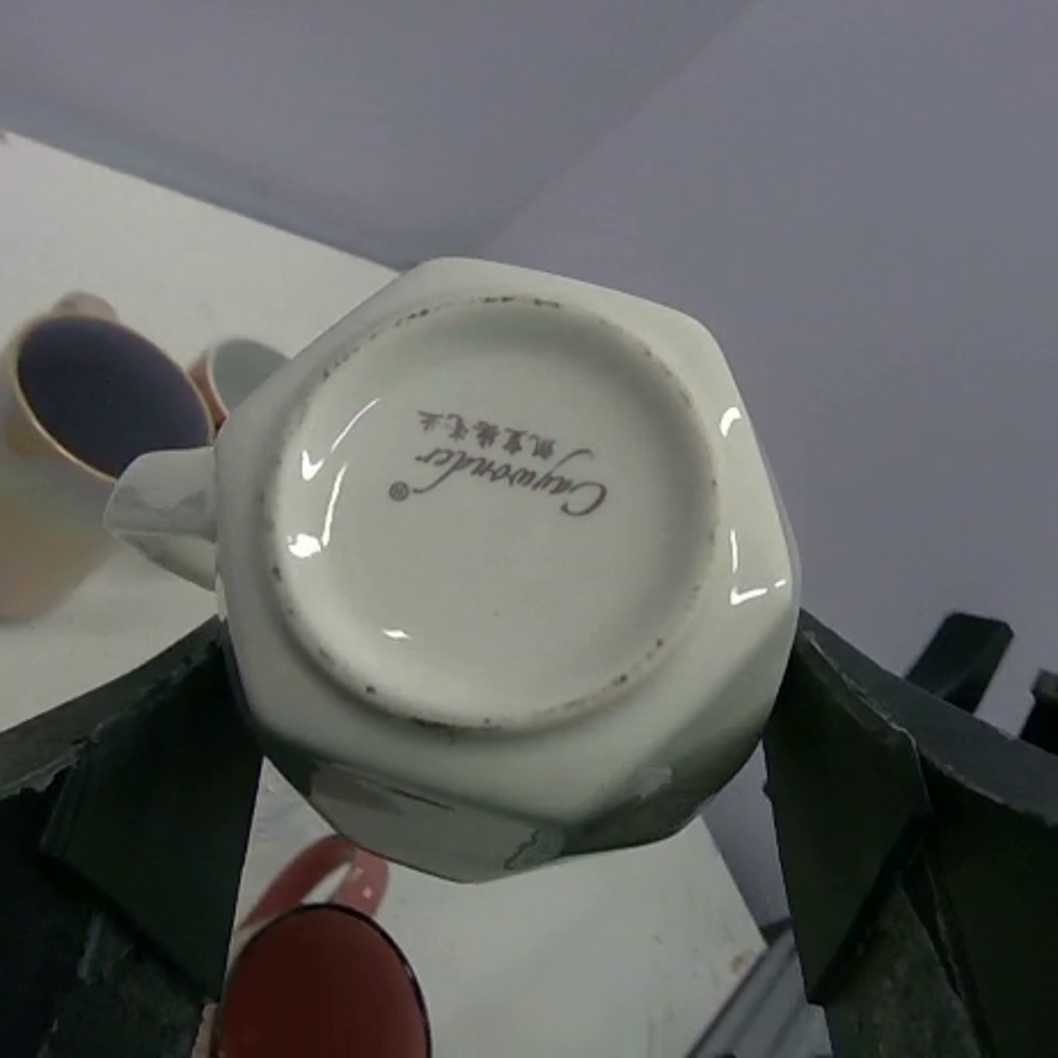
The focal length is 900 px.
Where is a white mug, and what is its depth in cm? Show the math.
Location: (486, 530)
Edges: (336, 325), (683, 823)
Span in the image = sqrt((683 - 336)**2 + (823 - 325)**2) = 607 px
True span ~ 7.6 cm
Depth = focal length * true span / span in the image = 900 * 7.6 / 607 = 11.3 cm
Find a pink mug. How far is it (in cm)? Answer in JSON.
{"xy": [324, 988], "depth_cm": 31.8}
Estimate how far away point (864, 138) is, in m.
0.764
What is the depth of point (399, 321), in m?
0.109
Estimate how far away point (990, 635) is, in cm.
29.4
